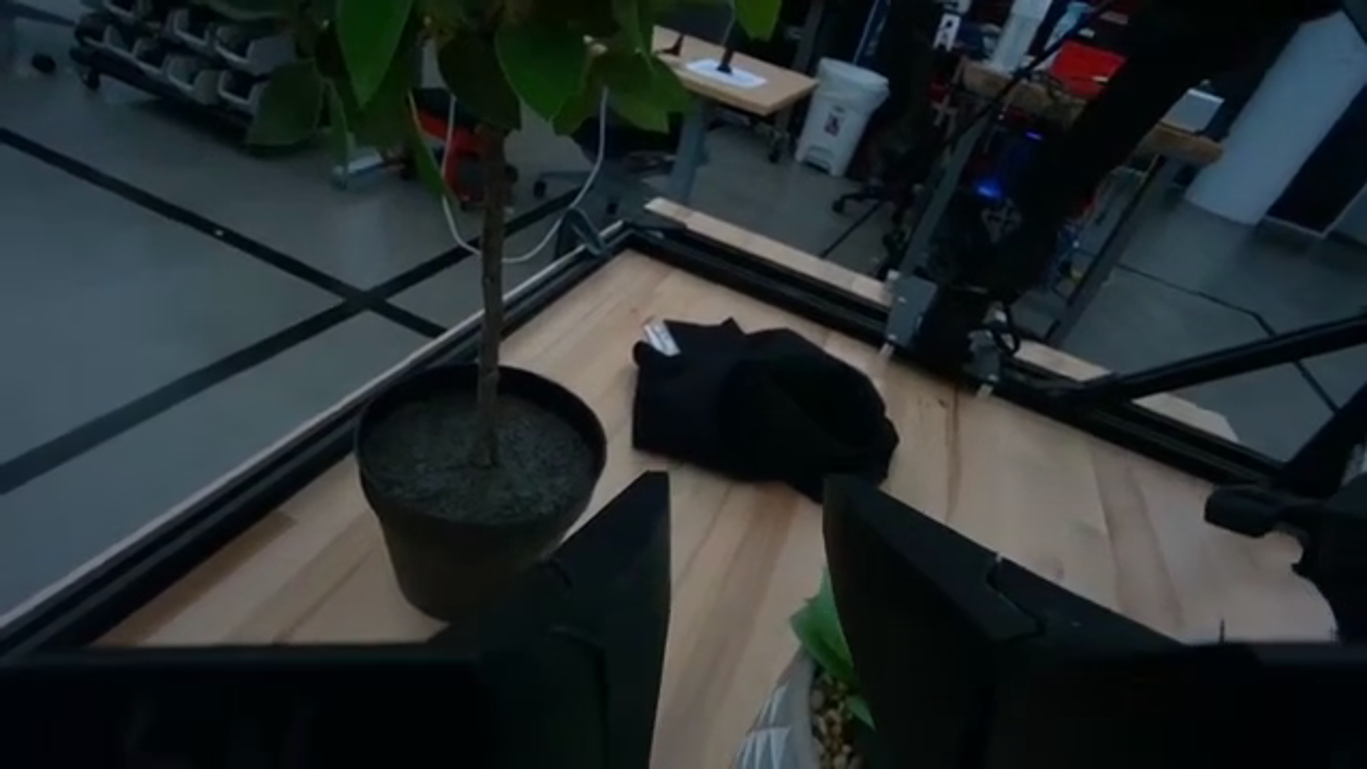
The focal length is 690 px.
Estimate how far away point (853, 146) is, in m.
4.385
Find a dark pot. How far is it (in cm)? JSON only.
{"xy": [458, 558], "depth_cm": 31.4}
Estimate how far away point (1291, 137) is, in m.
4.676
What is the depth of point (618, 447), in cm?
51.7
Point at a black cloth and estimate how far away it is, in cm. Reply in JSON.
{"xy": [752, 406], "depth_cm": 50.7}
